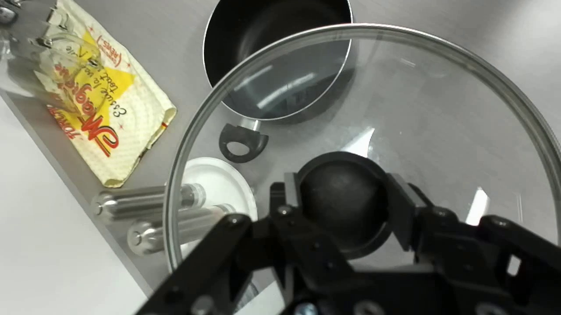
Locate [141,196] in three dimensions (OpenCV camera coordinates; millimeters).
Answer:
(-214, 57, 490)

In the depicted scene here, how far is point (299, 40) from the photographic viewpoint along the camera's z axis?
0.23m

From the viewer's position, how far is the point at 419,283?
0.303ft

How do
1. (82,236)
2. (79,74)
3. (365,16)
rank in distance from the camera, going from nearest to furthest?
(365,16), (82,236), (79,74)

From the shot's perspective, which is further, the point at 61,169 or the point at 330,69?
the point at 61,169

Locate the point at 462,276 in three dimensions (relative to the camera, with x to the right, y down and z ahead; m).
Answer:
(0.048, 0.031, 0.086)

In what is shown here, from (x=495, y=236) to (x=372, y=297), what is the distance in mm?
66

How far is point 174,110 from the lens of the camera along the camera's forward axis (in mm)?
677

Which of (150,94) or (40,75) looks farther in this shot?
(40,75)

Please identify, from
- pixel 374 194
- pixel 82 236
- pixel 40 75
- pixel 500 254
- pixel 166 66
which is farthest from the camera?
pixel 40 75

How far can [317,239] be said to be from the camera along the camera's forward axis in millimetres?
101

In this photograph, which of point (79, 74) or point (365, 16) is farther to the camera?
point (79, 74)

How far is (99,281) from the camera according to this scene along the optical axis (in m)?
0.59

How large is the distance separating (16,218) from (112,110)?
0.29 m

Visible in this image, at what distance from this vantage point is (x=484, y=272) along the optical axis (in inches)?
3.45

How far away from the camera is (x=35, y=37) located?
0.91 metres

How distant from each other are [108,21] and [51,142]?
1.065 feet

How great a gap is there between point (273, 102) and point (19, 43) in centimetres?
104.9

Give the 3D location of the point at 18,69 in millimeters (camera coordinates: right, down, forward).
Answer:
(-710, -242, 868)

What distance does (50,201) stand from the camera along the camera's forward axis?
0.66 meters

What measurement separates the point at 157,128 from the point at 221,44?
25.0 centimetres

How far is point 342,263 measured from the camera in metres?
0.09

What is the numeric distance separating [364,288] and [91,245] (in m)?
0.69
